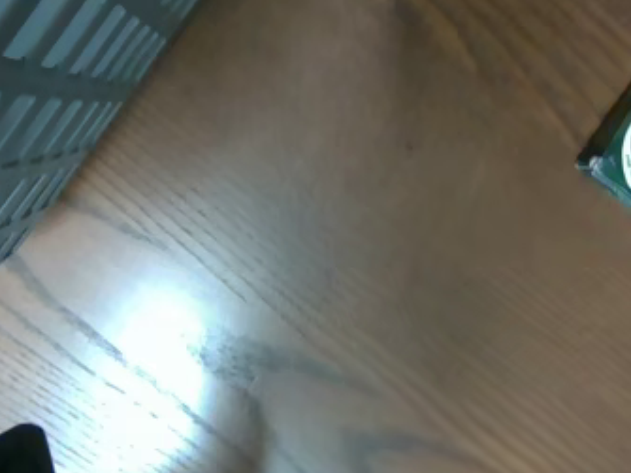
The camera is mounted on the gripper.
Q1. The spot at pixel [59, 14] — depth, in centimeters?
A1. 17.0 cm

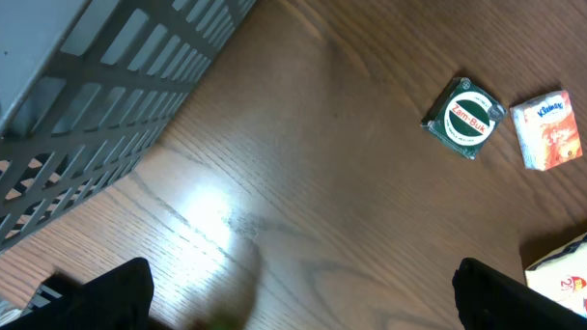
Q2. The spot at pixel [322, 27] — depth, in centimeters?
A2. 32.9 cm

